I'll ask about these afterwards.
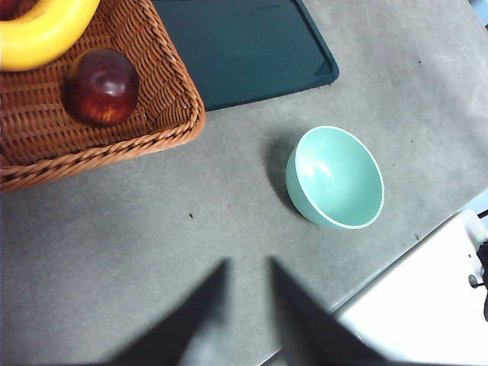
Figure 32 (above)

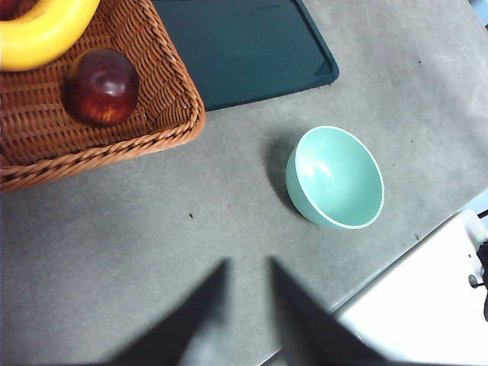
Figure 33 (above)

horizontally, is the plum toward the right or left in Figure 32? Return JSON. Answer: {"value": "left"}
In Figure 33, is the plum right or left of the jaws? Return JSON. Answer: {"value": "left"}
